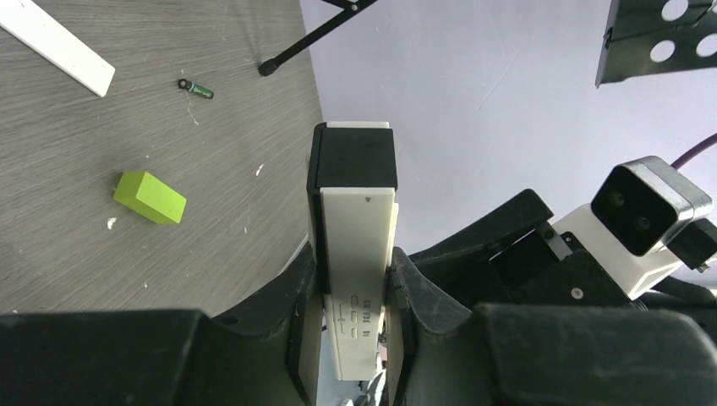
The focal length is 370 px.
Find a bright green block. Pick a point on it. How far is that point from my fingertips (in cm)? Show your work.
Where the fingertips would meet: pixel (350, 249), depth ≈ 14.9 cm
Bright green block: pixel (143, 194), depth ≈ 28.7 cm
Forward = object depth − fingertip depth = 28.7 − 14.9 = 13.8 cm
Right of the fingertips ≈ -16.7 cm
Down from the fingertips ≈ -2.6 cm
Straight-line distance = √(forward² + right² + down²) = √(13.8² + (-16.7)² + (-2.6)²) = 21.8 cm
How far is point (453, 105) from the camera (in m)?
0.72
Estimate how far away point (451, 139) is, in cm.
75.2
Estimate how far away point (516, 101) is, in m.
0.70
